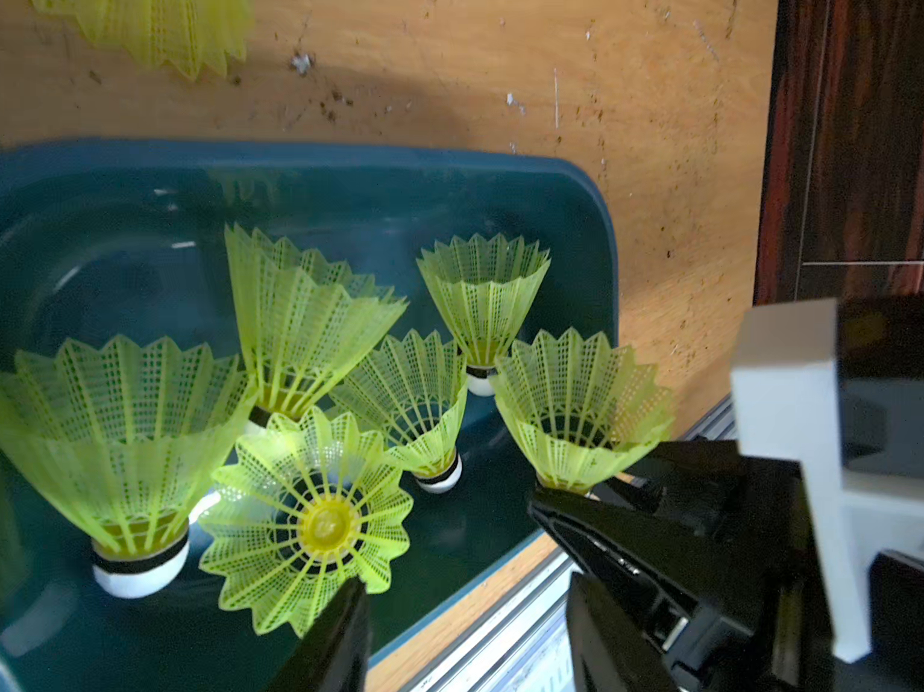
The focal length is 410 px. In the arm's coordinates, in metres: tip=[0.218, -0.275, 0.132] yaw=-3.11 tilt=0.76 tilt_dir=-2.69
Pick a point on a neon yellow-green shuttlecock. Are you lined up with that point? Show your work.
Neon yellow-green shuttlecock: at (305, 528)
Going straight down, the gripper lands at: (315, 471)
Gap right in the picture ≈ -0.006 m
Gap up in the picture ≈ -0.020 m
Picture right, in the arm's axes = (cos(yaw), sin(yaw)) = (cos(-3.11), sin(-3.11)) = (-1.000, -0.032)
Picture up, in the arm's axes = (-sin(yaw), cos(yaw)) = (0.032, -1.000)
Move = gap right · picture right + gap up · picture up = -0.006 · (-1.000, -0.032) + (-0.020) · (0.032, -1.000) = (0.005, 0.020) m
New position = tip + move = (0.218, -0.275) + (0.005, 0.020) = (0.223, -0.255) m
Distance to move = √(0.005² + 0.020²) = 0.021 m
Lined up (within 0.02 m)? 0.021 ≥ 0.02, so no
